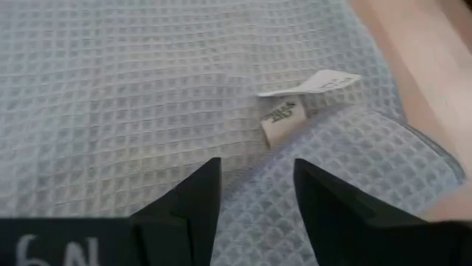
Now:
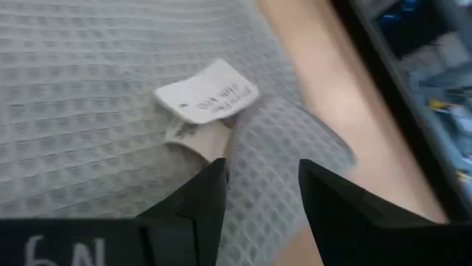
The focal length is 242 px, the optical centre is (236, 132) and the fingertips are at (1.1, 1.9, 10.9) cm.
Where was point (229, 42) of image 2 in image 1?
[324, 51]
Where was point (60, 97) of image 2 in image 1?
[185, 99]
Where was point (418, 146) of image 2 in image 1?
out of view
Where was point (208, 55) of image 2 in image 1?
[302, 64]
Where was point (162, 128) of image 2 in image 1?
[255, 126]
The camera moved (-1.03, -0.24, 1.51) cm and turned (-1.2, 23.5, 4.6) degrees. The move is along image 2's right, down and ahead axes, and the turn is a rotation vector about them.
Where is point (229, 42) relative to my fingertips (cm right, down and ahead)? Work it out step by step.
Same point in image 1: (324, 51)
Lens distortion: small
Corrected for the turn = (324, 51) rotated by (1.2, -23.5, -4.6) degrees = (215, 47)
Disparity in x = 215 − 229 = -14 px
Pixels from centre = 215 − 236 = -21 px
Depth = (focal length × move right − pixels from centre × move ahead) / disparity = (242 × (-1.03) − (-21) × 1.51) / (-14) = (-249.26 − (-31.71)) / (-14) = -217.55 / (-14) = 15.5 cm
Right of the camera = (x − centre x) × depth / focal length = (229 − 236) × 15.5 / 242 = -0.4 cm
Down from the camera = (y − centre y) × depth / focal length = (42 − 132) × 15.5 / 242 = -5.8 cm
From the fingertips = (right, down, depth) − fingertips = (-0.4, -5.8, 15.5) − (1.1, 1.9, 10.9) = (-1.5, -7.7, 4.6) cm
Between the fingers? no
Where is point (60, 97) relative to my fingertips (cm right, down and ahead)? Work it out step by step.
Same point in image 1: (185, 99)
Lens distortion: small
Corrected for the turn = (185, 99) rotated by (1.2, -23.5, -4.6) degrees = (60, 96)
Disparity in y = 96 − 97 = -1 px, too small to triangulate
Depth ≈ 10.3 cm
Right of the camera = (x − centre x) × depth / focal length = (60 − 236) × 10.3 / 242 = -7.5 cm
Down from the camera = (y − centre y) × depth / focal length = (97 − 132) × 10.3 / 242 = -1.5 cm
From the fingertips = (right, down, depth) − fingertips = (-7.5, -1.5, 10.3) − (1.1, 1.9, 10.9) = (-8.6, -3.4, -0.6) cm
Between the fingers? no
